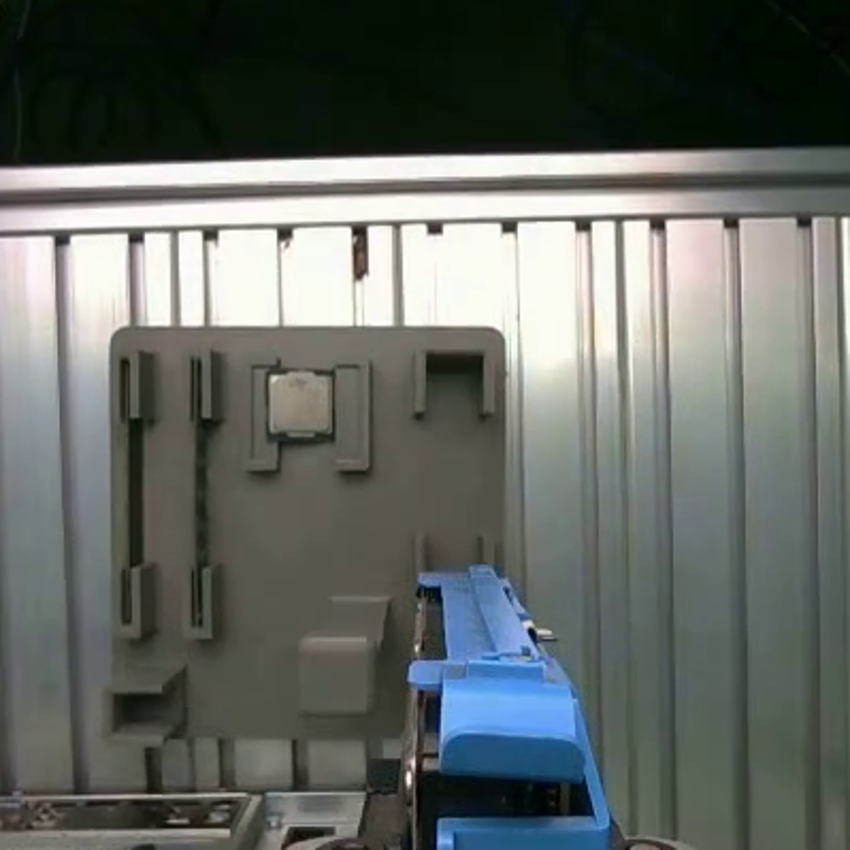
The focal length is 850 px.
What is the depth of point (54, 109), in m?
1.253
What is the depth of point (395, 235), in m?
0.452
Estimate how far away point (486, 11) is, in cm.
125.4
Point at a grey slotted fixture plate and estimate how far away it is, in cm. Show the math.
Location: (299, 469)
Opposite edges: (305, 329), (305, 738)
Span in pixels = 738 − 329 = 409 px
Actual span ≈ 21.7 cm
Depth = focal length × actual span ÷ span in pixels = 850 × 21.7 ÷ 409 = 45.1 cm
